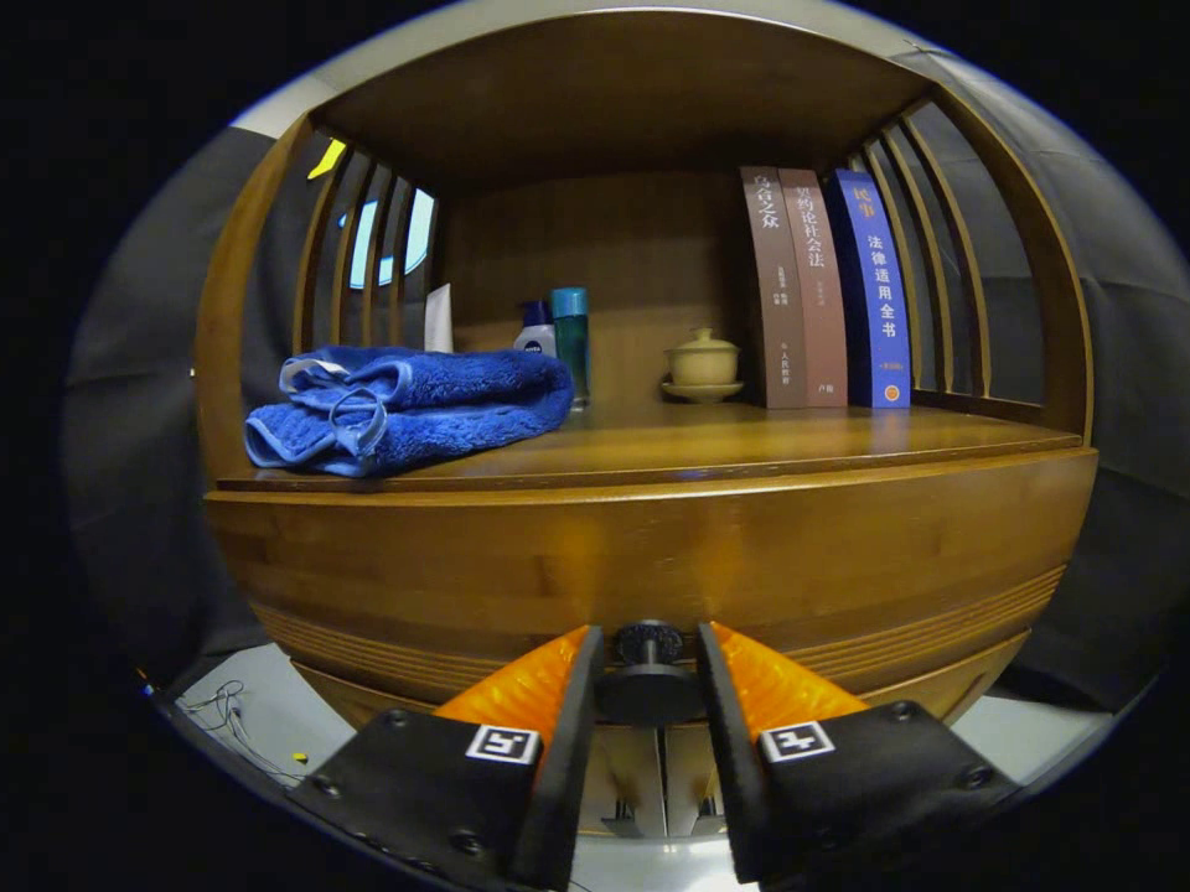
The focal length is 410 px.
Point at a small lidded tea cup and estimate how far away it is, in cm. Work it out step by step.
Location: (702, 361)
Edge pixels: (668, 365), (738, 365)
Size in the image = 738 - 668 = 70 px
Real size: about 6.7 cm
Depth = focal length * real size / size in the image = 410 * 6.7 / 70 = 39.2 cm
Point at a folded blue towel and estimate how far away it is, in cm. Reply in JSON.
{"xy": [407, 406], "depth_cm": 16.0}
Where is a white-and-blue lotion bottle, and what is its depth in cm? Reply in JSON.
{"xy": [536, 332], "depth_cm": 40.0}
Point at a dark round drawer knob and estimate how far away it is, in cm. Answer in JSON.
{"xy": [647, 646], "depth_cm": 12.0}
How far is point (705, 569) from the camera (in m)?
0.125
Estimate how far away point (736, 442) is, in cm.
17.6
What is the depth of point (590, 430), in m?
0.248
